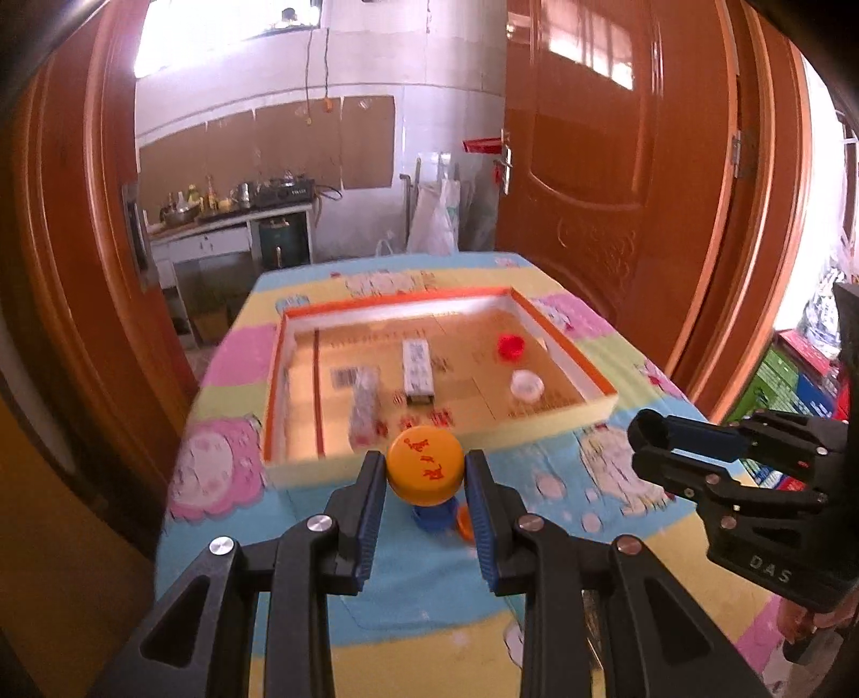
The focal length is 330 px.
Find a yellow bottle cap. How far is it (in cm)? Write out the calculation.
Pixel: (424, 459)
Opposite edges: (425, 425), (425, 506)
Size in pixels = 506 - 425 = 81 px
Real size ≈ 3.0 cm
Distance from the camera = focal length * real size / size in pixels = 330 * 3.0 / 81 = 12.2 cm
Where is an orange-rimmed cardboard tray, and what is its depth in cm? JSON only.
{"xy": [326, 340], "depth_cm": 36.3}
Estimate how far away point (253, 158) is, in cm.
151.2
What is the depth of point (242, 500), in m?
0.200
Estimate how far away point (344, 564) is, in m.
0.068
